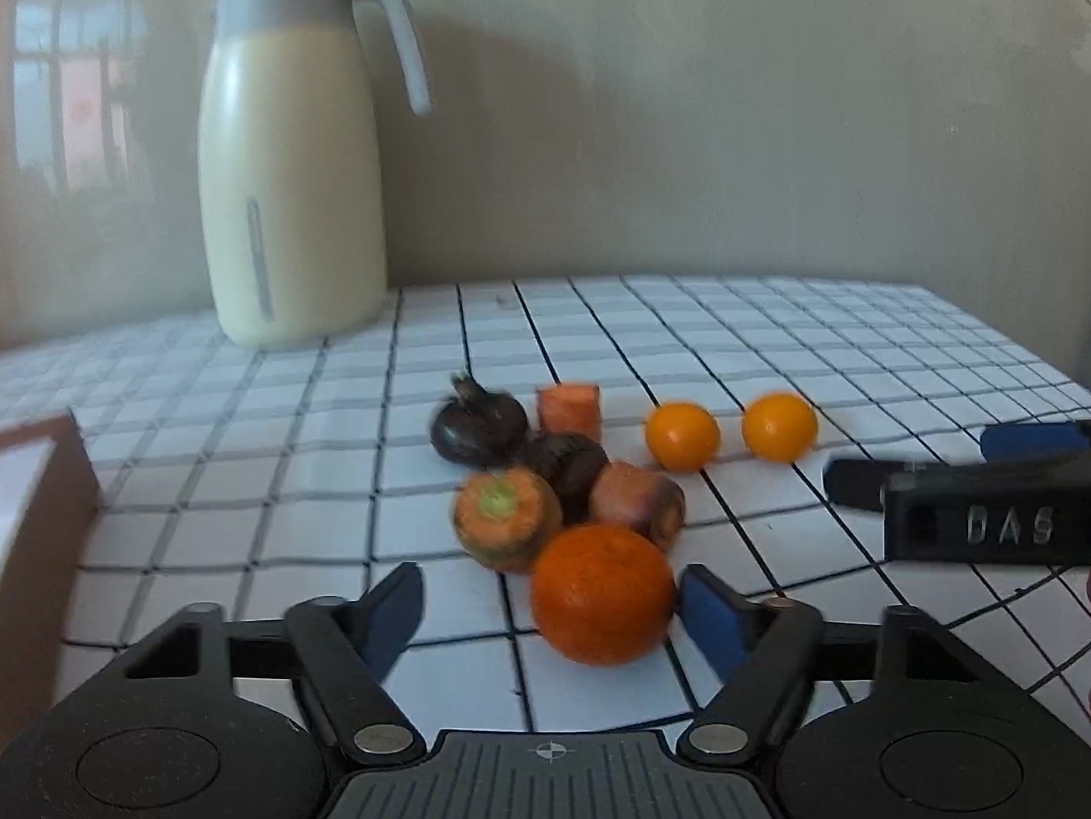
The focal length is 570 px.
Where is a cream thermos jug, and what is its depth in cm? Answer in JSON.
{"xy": [291, 179], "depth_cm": 30.7}
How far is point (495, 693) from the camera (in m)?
0.156
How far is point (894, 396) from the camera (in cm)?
32.4
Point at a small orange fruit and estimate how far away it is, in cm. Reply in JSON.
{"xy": [600, 583], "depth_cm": 13.7}
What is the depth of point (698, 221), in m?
0.503
